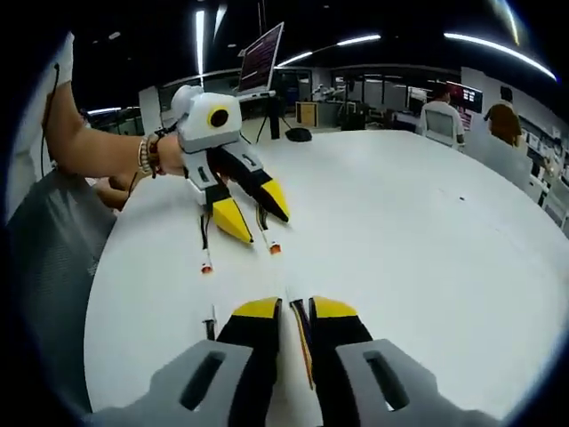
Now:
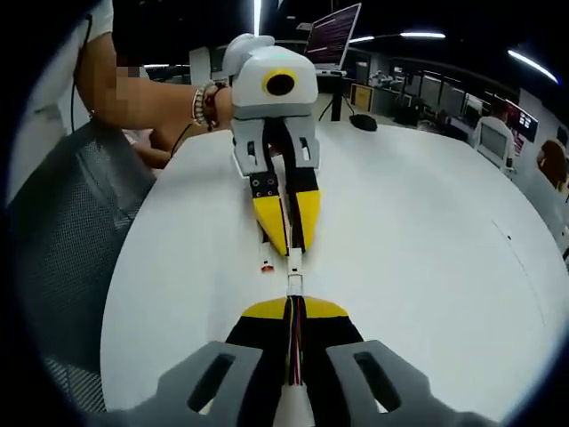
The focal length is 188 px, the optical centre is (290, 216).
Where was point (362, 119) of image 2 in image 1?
[296, 132]
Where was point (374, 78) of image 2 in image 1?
[317, 93]
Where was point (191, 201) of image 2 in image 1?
[146, 231]
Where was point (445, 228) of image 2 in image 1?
[382, 205]
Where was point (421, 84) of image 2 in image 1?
[364, 89]
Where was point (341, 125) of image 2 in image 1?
[279, 142]
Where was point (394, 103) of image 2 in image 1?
[339, 113]
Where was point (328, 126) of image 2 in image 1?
[265, 146]
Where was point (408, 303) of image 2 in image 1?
[346, 278]
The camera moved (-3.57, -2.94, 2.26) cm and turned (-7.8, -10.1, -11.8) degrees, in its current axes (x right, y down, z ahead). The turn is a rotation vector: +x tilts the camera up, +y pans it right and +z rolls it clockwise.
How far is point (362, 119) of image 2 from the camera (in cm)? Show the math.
Same point in image 1: (296, 132)
Lens distortion: too large to triangulate
Depth ≈ 44.4 cm
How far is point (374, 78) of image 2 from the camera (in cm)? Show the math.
Same point in image 1: (317, 93)
Lens distortion: too large to triangulate
Depth ≈ 367.3 cm
